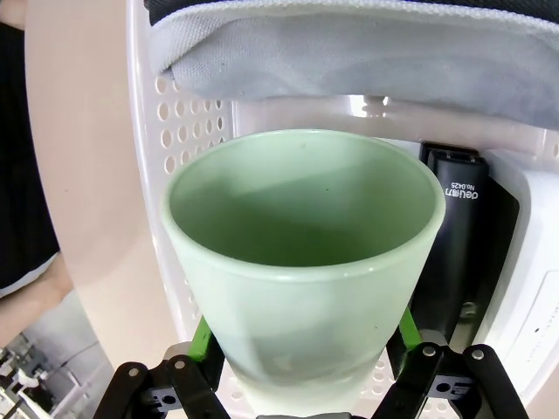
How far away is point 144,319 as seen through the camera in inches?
11.38

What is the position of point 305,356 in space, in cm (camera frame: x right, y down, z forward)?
(0.7, 3.9, 8.0)

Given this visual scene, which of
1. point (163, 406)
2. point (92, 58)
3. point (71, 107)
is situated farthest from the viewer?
point (71, 107)

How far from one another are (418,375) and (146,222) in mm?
220

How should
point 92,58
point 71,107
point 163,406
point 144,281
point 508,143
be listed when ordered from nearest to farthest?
1. point 163,406
2. point 508,143
3. point 92,58
4. point 71,107
5. point 144,281

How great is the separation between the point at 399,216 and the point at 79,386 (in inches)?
154.67

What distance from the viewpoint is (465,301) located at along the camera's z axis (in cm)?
14.7

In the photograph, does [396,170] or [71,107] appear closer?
[396,170]

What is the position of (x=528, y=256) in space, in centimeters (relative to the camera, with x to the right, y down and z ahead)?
(9.4, 1.6, 9.3)

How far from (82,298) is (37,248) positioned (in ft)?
0.363

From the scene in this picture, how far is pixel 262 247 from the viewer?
136 millimetres

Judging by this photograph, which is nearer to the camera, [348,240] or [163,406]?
[163,406]

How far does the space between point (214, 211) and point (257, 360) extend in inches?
2.15

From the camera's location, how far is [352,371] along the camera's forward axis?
0.091 meters

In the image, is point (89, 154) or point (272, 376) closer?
point (272, 376)

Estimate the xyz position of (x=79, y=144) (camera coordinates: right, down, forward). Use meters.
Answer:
(-0.172, -0.060, 0.228)

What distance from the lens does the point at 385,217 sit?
0.367 ft

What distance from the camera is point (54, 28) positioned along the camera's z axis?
0.629ft

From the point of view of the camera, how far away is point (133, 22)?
10.2 cm

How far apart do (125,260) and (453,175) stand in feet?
0.866

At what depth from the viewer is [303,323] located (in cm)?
7.0

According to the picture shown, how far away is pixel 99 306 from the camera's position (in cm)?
31.0

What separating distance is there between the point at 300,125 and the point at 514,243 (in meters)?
0.125
